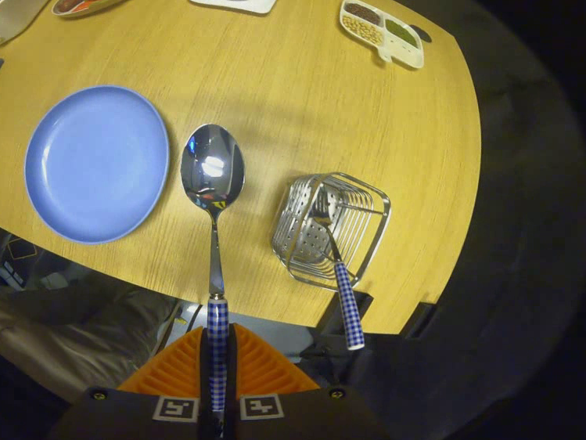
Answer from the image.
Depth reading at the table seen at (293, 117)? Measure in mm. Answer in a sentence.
Looking through the camera, the table seen at (293, 117) is about 294 mm away.
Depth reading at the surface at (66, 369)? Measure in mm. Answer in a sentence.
Looking through the camera, the surface at (66, 369) is about 170 mm away.
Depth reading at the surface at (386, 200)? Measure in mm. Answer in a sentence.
Looking through the camera, the surface at (386, 200) is about 229 mm away.
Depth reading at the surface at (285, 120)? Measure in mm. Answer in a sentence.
Looking through the camera, the surface at (285, 120) is about 292 mm away.
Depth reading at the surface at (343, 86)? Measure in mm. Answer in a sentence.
Looking through the camera, the surface at (343, 86) is about 305 mm away.
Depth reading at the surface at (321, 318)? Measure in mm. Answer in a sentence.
Looking through the camera, the surface at (321, 318) is about 344 mm away.
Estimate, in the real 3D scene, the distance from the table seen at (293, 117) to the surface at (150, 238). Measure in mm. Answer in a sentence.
The direct distance between the table seen at (293, 117) and the surface at (150, 238) works out to 244 mm.
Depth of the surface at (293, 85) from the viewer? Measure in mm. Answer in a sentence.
The depth at the surface at (293, 85) is 289 mm.
